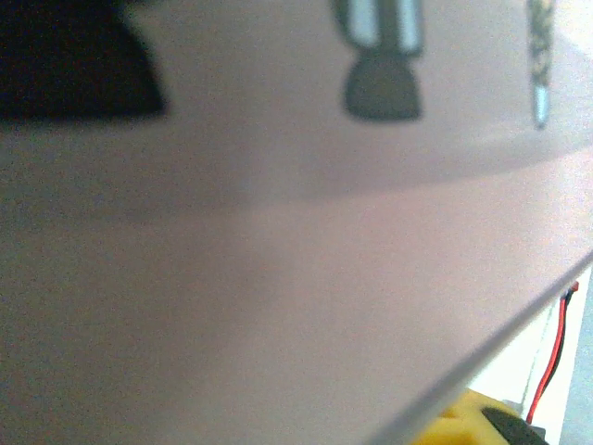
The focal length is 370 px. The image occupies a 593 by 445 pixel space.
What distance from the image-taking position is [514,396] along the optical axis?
0.299 metres

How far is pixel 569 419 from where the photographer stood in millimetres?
472

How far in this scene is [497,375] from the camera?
267 mm

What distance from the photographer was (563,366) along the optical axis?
1.329ft
